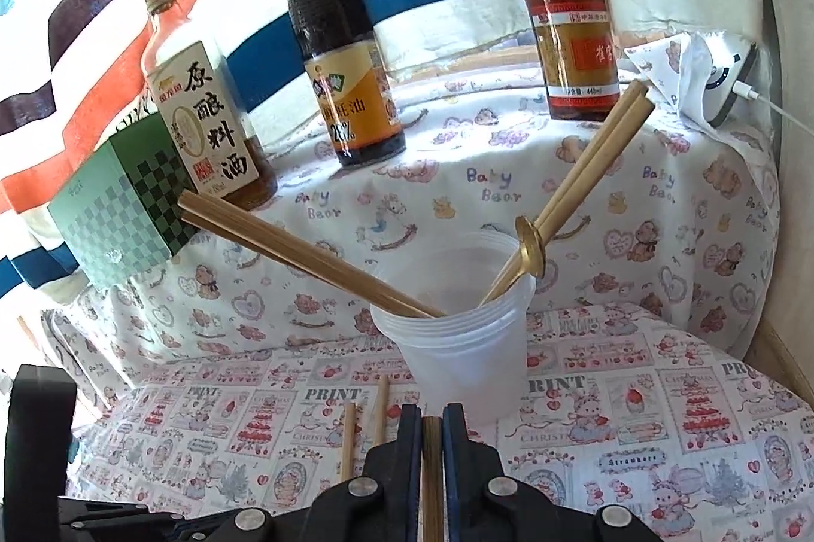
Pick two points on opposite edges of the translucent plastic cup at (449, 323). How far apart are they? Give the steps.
True size ≈ 8.7 cm
Opposite edges: (372, 316), (524, 331)
Size in the image = √((524 - 372)² + (331 - 316)²) = 153 px
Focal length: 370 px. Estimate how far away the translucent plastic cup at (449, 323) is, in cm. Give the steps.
Distance = focal length × true size / size in the image = 370 × 8.7 / 153 = 21.0 cm
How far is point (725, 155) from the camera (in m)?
0.19
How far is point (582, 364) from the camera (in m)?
0.26
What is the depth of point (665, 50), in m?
0.20
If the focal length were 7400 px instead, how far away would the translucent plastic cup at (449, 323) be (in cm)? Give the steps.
Distance = focal length × true size / size in the image = 7400 × 8.7 / 153 = 420.8 cm
